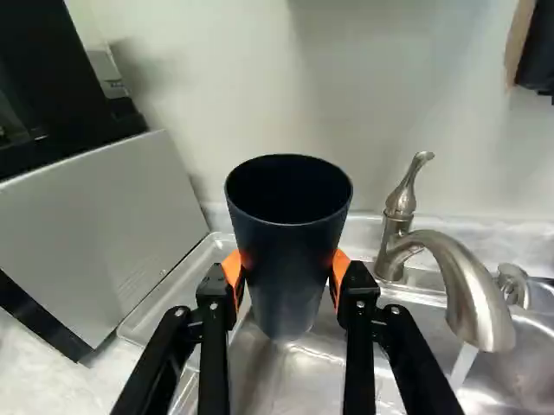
How far apart are the point at [437, 222] and the point at [207, 180] in real space, point to point? Answer in mm.
It comes to 577 millimetres.
Check if the point at [437, 222] is closer to camera than the point at [498, 124]. (Y/N)
N
depth of the point at [133, 96] relative to the point at [128, 325], how much more
Answer in mm.
Just about 115 millimetres.
So how far away from us is the point at [387, 35] in this picture? Answer in mm.
319 millimetres or so.
Next: depth of the point at [207, 180] minus depth of the point at [312, 40]. Answer in mm.
Roughly 237 millimetres.
What is the direct line distance between the point at [387, 35] and the point at [498, 124]? Answer in mm.
Around 236 millimetres.
How distant is the point at [133, 96] from the point at [128, 325]? Answer in mm.
They're about 535 millimetres apart.
